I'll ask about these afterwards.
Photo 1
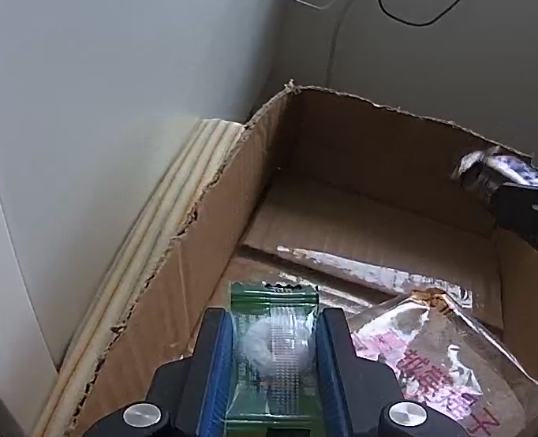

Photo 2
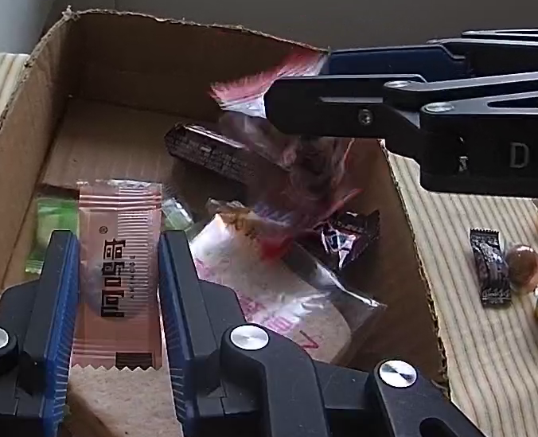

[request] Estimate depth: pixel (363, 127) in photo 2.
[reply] approx. 14.5 centimeters
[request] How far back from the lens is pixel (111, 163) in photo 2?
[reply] approx. 25.3 centimeters
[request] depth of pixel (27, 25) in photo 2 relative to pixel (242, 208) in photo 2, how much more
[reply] approx. 20.8 centimeters
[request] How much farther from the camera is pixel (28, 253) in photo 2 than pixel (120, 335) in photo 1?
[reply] 6.6 centimeters
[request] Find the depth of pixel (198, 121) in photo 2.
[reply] approx. 30.0 centimeters
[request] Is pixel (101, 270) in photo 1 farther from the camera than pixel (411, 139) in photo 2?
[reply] yes
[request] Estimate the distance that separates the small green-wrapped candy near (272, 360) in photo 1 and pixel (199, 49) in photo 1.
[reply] approx. 25.6 centimeters
